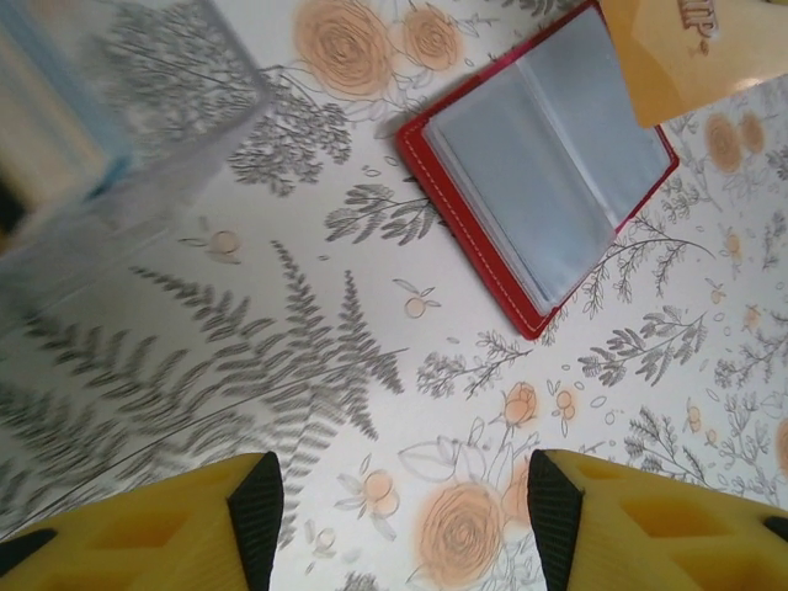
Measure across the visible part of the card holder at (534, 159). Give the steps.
Physical span ~ 10.0 cm
Edge pixels: (490, 68), (609, 246)
Apparent span = sqrt((609 - 490)**2 + (246 - 68)**2) = 214 px
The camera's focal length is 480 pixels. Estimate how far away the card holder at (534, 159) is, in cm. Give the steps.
Depth = focal length * physical span / apparent span = 480 * 10.0 / 214 = 22.4 cm
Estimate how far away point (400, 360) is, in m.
0.18
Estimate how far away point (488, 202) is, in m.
0.20
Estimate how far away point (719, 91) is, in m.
0.17
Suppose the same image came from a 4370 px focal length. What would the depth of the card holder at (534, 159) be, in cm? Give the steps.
Depth = focal length * physical span / apparent span = 4370 * 10.0 / 214 = 204.2 cm
